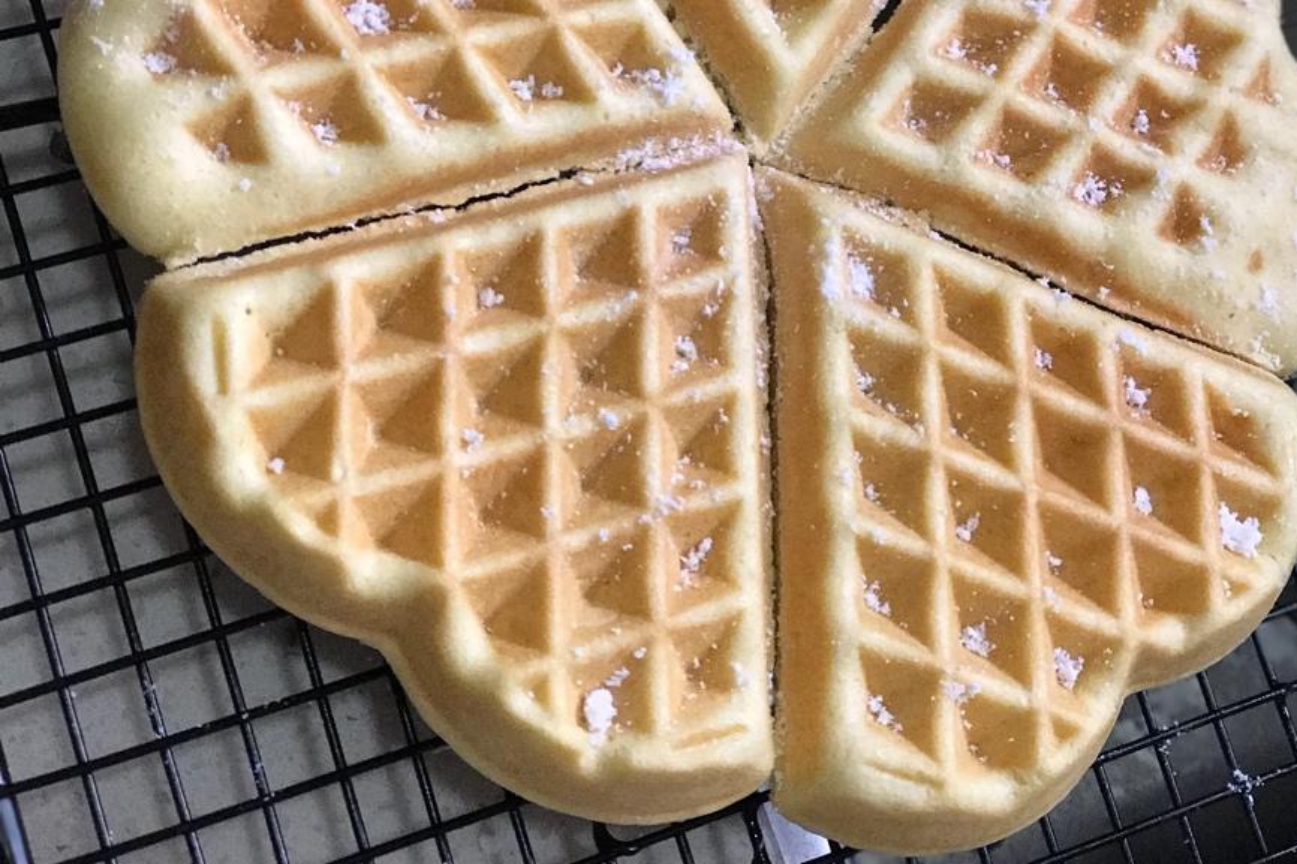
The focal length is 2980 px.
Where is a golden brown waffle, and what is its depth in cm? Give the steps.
Pixel: (992, 523)
Opposite edges: (974, 845), (998, 264)
Apparent size = √((998 − 974)² + (845 − 264)²) = 581 px
Actual size ≈ 7.6 cm
Distance from the camera = focal length × actual size / apparent size = 2980 × 7.6 / 581 = 39.0 cm
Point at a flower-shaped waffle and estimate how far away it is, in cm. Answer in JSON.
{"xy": [628, 217], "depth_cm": 38.4}
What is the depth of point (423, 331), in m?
0.373
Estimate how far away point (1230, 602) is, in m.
0.393
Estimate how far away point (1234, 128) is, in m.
0.412
